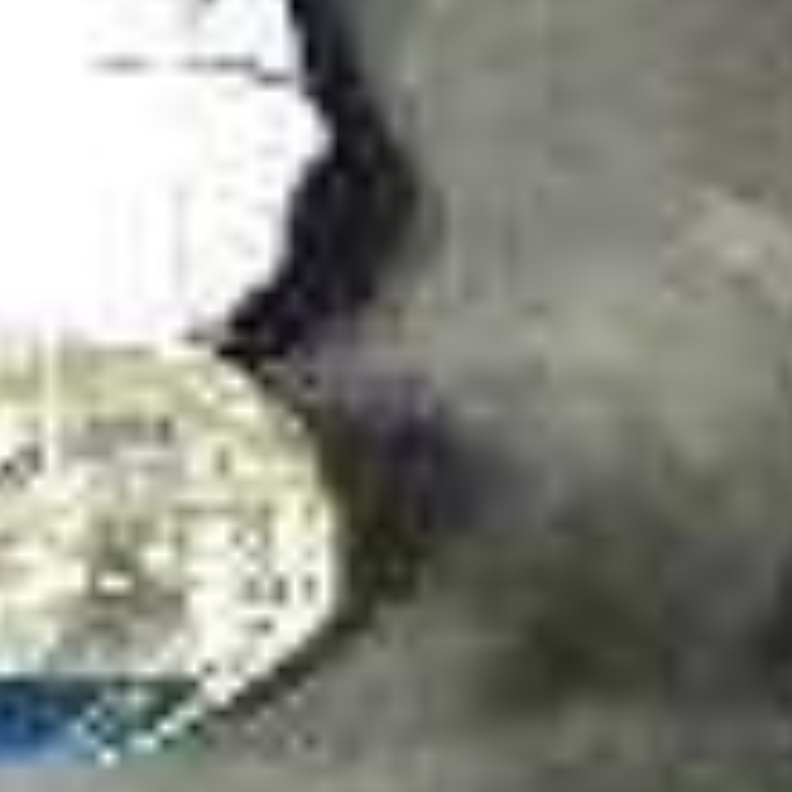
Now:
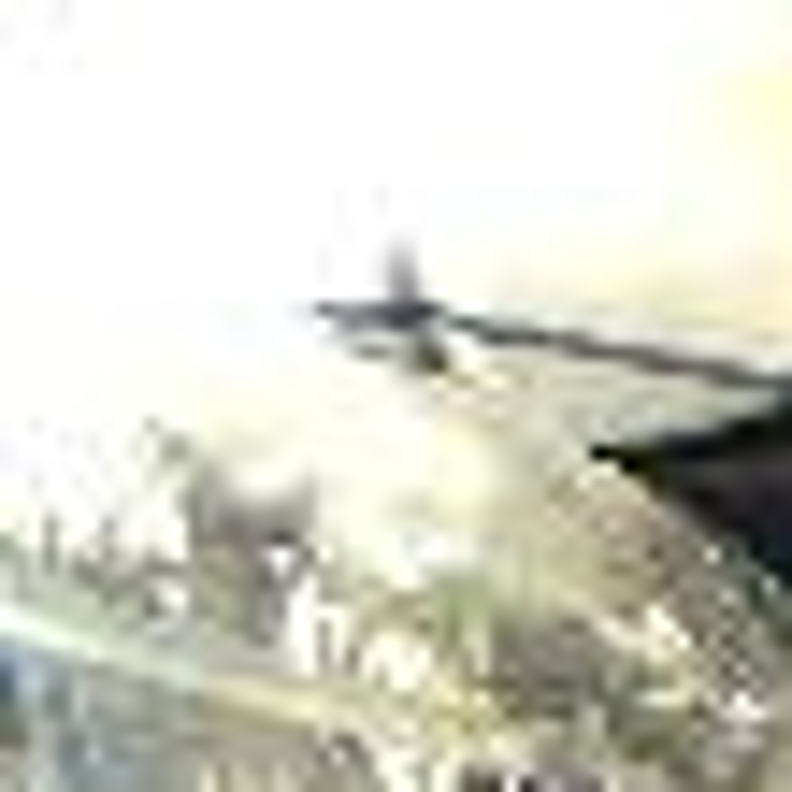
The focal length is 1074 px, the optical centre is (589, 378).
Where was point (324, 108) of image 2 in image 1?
out of view
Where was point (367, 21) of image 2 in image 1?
out of view
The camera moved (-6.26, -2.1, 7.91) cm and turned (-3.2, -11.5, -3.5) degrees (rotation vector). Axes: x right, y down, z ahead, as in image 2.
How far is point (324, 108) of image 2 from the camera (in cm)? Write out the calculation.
Match in image 1: out of view, so can't triangulate
Estimated depth ≈ 13.2 cm
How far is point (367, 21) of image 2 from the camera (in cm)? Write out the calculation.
Match in image 1: out of view, so can't triangulate
Estimated depth ≈ 12.8 cm
